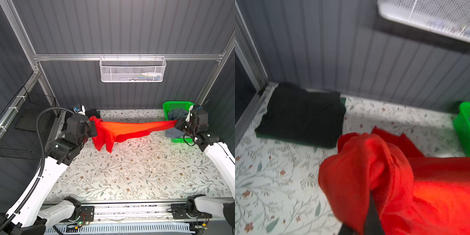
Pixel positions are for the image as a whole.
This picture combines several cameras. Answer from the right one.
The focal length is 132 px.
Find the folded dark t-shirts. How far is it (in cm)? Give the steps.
Position in the image: (302, 115)
Edge pixels: (267, 108), (343, 122)
Size in the image = sqrt((343 - 267)^2 + (122 - 108)^2) = 77 px
True size: about 26.2 cm
Depth = focal length * true size / size in the image = 132 * 26.2 / 77 = 44.9 cm
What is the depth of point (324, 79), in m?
0.593
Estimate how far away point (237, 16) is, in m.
0.410
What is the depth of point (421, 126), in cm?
60.5
